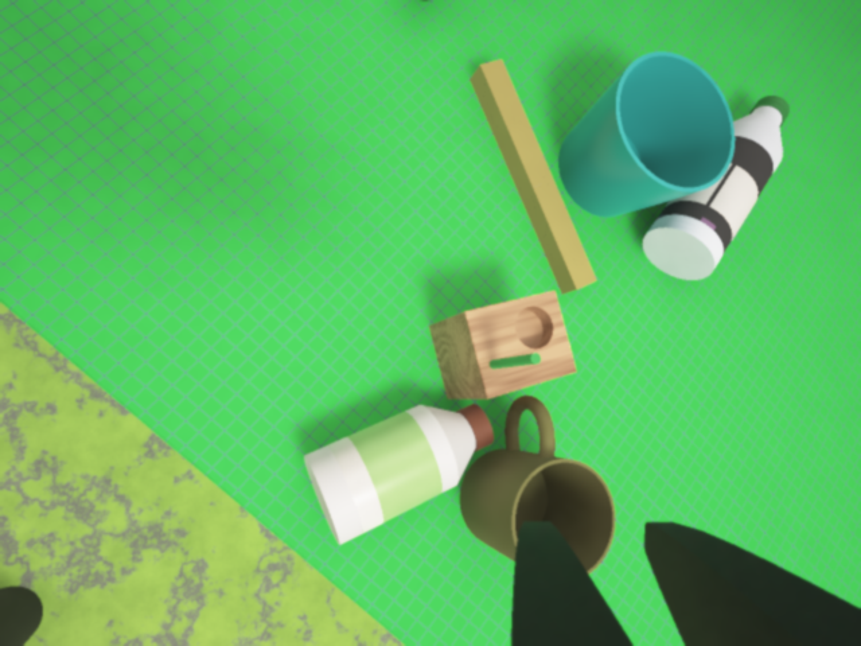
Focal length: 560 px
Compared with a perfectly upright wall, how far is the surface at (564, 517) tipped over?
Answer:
around 0°
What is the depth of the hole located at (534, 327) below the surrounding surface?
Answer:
around 13 mm
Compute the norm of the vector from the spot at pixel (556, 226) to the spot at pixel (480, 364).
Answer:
around 151 mm
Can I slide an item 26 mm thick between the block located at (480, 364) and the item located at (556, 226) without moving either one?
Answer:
yes
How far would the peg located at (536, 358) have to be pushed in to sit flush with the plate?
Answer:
around 54 mm
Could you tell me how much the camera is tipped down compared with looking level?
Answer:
around 70°
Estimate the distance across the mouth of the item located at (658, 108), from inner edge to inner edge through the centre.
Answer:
around 99 mm
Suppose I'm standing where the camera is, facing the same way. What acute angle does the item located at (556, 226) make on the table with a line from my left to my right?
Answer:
around 65°
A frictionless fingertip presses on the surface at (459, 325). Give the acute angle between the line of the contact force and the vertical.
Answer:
around 90°
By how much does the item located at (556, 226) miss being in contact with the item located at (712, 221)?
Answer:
around 64 mm
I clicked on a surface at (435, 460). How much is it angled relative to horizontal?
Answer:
around 5°
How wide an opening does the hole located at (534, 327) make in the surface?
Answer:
around 28 mm
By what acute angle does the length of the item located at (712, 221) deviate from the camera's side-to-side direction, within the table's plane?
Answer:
around 51°
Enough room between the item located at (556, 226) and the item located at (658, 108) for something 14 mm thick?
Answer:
yes
